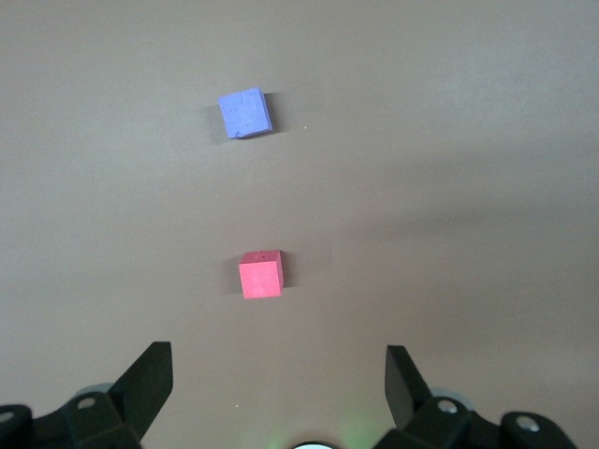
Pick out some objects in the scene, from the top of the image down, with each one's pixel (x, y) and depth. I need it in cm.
- blue cube: [245, 114]; 51.7 cm
- pink cube: [260, 272]; 57.1 cm

